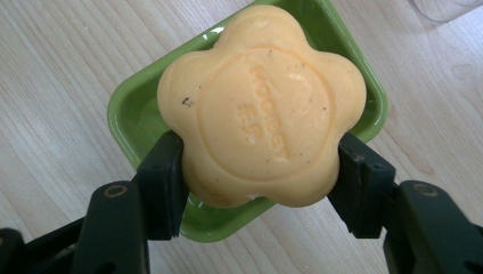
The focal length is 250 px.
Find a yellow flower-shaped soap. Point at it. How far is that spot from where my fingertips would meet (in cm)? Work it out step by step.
Where the fingertips would meet: at (260, 151), depth ≈ 11.2 cm
Yellow flower-shaped soap: at (262, 105), depth ≈ 6.6 cm
Forward = object depth - fingertip depth = 6.6 - 11.2 = -4.6 cm
Right of the fingertips ≈ -0.3 cm
Down from the fingertips ≈ -1.5 cm
Total distance = √(forward² + right² + down²) = √((-4.6)² + (-0.3)² + (-1.5)²) = 4.8 cm
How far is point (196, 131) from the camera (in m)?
0.070
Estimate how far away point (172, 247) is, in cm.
15.5
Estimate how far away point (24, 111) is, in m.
0.148
